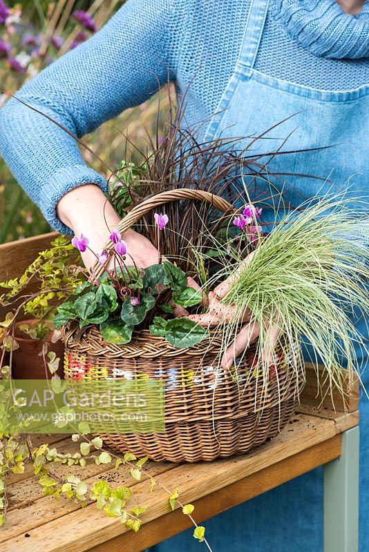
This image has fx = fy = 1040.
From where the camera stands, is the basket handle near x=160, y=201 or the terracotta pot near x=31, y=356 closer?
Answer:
Closer: the basket handle
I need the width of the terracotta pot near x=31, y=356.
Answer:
Maybe 0.10 m.
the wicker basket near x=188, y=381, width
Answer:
Probably around 0.36 m.
